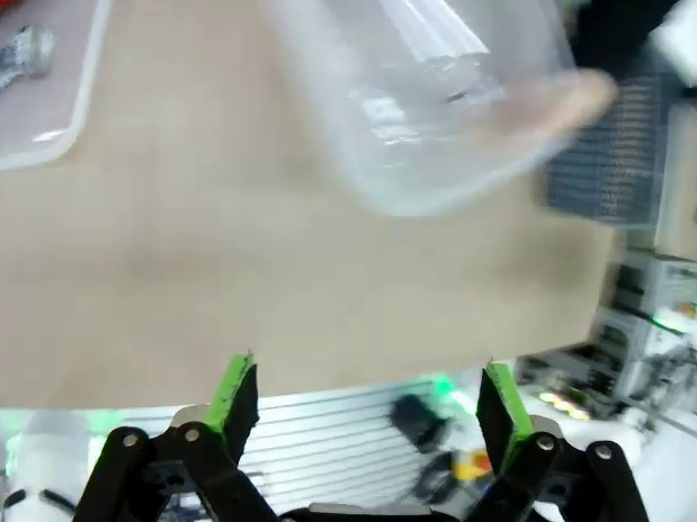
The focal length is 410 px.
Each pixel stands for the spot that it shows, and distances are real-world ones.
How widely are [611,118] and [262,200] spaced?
47.1 centimetres

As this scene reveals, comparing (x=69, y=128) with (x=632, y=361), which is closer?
(x=69, y=128)

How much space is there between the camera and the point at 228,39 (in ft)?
1.197

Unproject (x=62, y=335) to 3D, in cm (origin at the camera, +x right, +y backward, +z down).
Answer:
(-30.7, -35.8, 7.9)

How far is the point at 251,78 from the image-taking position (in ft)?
1.265

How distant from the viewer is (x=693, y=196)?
1.337m

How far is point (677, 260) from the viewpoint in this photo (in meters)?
1.405

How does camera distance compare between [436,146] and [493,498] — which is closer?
[493,498]

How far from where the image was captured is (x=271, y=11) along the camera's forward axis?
374 mm

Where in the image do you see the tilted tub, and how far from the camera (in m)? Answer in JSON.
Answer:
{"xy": [438, 93], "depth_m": 0.479}

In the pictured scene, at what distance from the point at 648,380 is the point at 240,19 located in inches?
87.54

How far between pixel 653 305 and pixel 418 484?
4.289ft

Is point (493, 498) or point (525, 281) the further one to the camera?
point (525, 281)

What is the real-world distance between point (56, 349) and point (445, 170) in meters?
0.513

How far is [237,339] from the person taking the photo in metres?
0.448

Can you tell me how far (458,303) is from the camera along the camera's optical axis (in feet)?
1.903

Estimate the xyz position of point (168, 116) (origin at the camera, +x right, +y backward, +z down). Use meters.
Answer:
(-0.178, -0.361, -0.144)

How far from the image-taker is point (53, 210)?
33.1cm
